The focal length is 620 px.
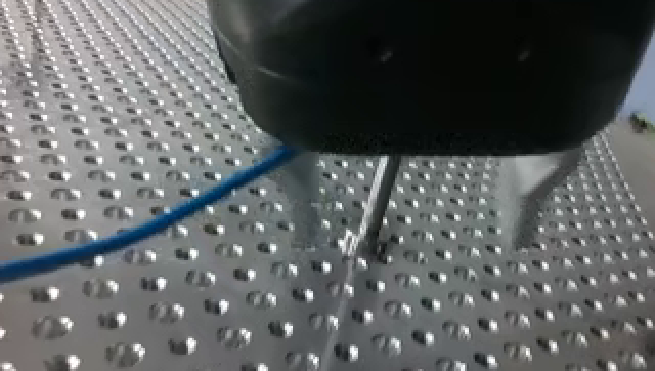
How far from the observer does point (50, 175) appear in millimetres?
233

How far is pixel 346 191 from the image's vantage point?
280 mm

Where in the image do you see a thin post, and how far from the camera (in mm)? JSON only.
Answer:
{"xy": [377, 197], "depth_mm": 230}

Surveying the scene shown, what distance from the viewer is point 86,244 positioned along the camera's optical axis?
19.4 cm

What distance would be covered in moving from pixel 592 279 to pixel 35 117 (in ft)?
0.810

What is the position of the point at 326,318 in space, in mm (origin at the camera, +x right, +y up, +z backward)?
(0, -40, -188)

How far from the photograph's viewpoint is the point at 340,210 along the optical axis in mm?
262

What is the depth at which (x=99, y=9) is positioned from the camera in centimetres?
48.4

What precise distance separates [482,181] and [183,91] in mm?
172

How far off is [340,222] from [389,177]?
0.034m

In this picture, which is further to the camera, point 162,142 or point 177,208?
point 162,142

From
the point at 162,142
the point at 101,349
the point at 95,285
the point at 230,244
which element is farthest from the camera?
the point at 162,142

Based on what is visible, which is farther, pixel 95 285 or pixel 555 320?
pixel 555 320

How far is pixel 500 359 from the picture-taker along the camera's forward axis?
0.188m

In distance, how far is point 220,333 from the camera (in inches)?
6.73

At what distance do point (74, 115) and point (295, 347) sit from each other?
171 millimetres

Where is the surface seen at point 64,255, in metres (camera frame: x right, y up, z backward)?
(-0.077, -0.020, -0.187)

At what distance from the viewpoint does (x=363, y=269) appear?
0.220 m
